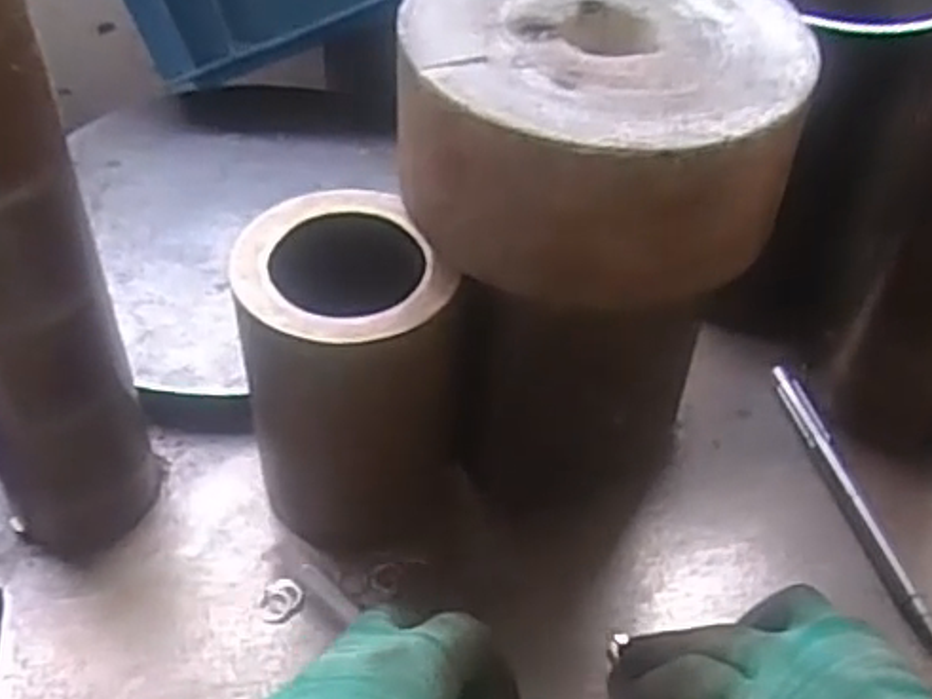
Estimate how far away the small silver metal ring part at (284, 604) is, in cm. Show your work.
Opposite edges: (281, 577), (281, 624)
Real size: about 2.0 cm
Apparent size = 624 - 577 = 47 px
Focal length: about 1070 px
Depth = focal length * real size / apparent size = 1070 * 2.0 / 47 = 45.5 cm
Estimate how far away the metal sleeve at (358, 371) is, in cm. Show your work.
Opposite edges: (327, 191), (385, 546)
Real size: about 15.2 cm
Apparent size = sqrt((385 - 327)^2 + (546 - 191)^2) = 360 px
Depth = focal length * real size / apparent size = 1070 * 15.2 / 360 = 45.2 cm
